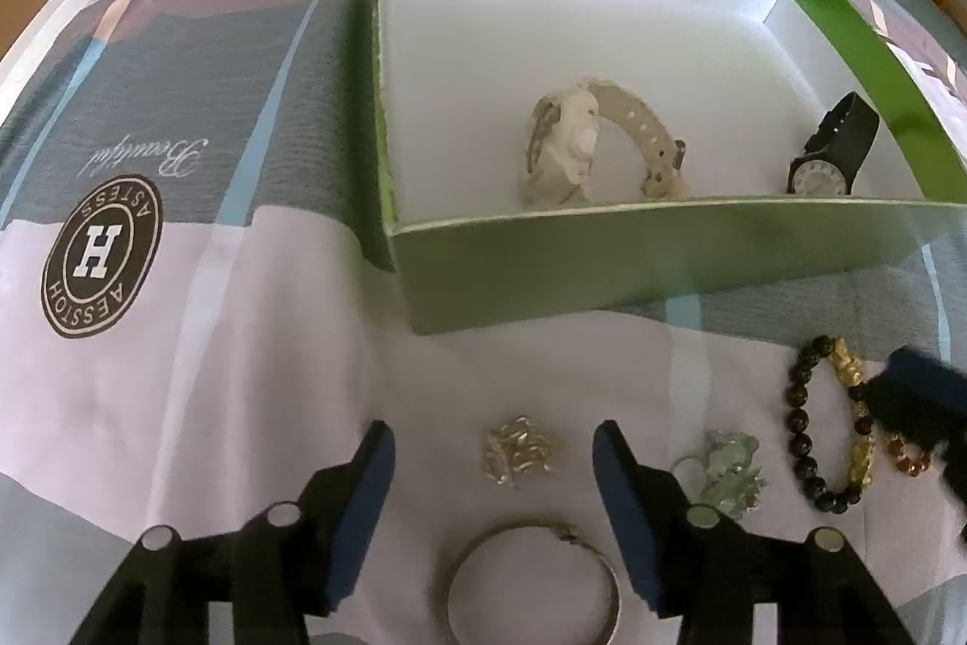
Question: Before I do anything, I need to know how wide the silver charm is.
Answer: 0.9 inches

